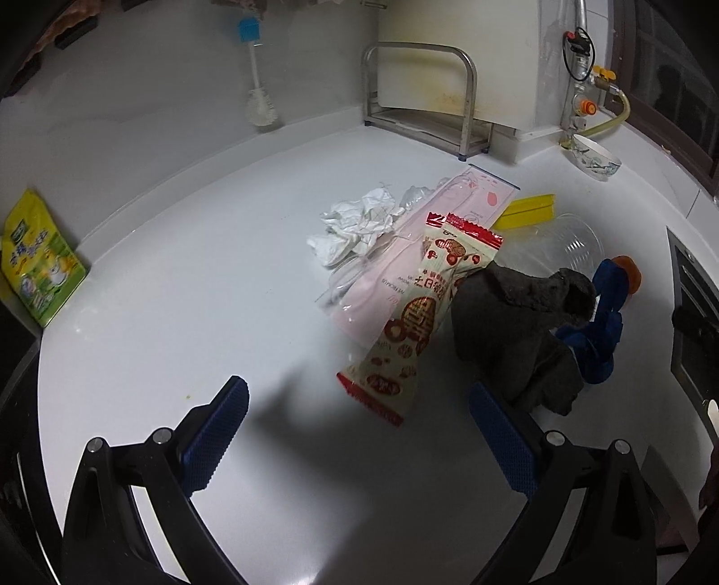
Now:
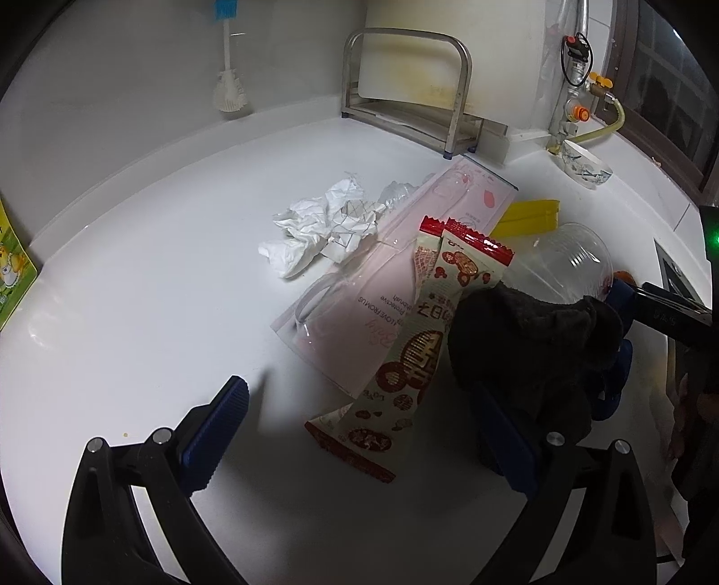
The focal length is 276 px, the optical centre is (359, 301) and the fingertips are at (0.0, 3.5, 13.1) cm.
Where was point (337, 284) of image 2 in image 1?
[363, 270]
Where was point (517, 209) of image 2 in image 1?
[516, 205]
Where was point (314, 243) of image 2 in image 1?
[353, 240]
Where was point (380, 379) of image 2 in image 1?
[387, 332]
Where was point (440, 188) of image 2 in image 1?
[449, 192]
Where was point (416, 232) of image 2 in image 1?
[424, 226]
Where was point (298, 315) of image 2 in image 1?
[334, 294]
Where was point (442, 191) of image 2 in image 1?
[450, 194]
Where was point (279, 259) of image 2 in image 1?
[323, 251]
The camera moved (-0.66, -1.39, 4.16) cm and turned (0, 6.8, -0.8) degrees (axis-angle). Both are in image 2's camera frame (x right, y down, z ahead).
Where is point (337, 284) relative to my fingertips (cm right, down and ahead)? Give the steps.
Same point in image 1: (363, 270)
Lens distortion: small
Without the rotation = (363, 270) rotated by (0, -6.8, 0.8) degrees = (331, 270)
Disparity in y = 270 - 284 = -14 px
Pixels from centre = 270 - 301 = -31 px
Depth = (focal length * move down - pixels from centre * move ahead) / disparity = (276 * (-1.39) - (-31) * 4.16) / (-14) = (-383.64 - (-128.96)) / (-14) = -254.68 / (-14) = 18.2 cm
Right of the camera = (x - centre x) * depth / focal length = (337 - 359) * 18.2 / 276 = -1.5 cm
Down from the camera = (y - centre y) * depth / focal length = (284 - 301) * 18.2 / 276 = -1.1 cm
From the fingertips = (right, down, depth) - fingertips = (-1.5, -1.1, 18.2) - (0.0, 3.5, 13.1) = (-1.5, -4.6, 5.1) cm
Between the fingers? no
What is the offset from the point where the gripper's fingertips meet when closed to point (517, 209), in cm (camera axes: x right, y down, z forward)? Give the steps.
Same point in image 1: (516, 205)
Lens distortion: large, but it has little effect on this depth
Without the rotation = (516, 205) rotated by (0, -6.8, 0.8) degrees = (476, 212)
Disparity in x = 476 - 517 = -41 px
Pixels from centre = 476 - 359 = 117 px
Depth = (focal length * move right - pixels from centre * move ahead) / disparity = (276 * (-0.66) - 117 * 4.16) / (-41) = (-182.16 - 486.72) / (-41) = -668.88 / (-41) = 16.3 cm
Right of the camera: about 11.0 cm
Down from the camera: about -6.5 cm
From the fingertips = (right, down, depth) - fingertips = (11.0, -6.5, 16.3) - (0.0, 3.5, 13.1) = (11.0, -10.0, 3.2) cm
Between the fingers? no
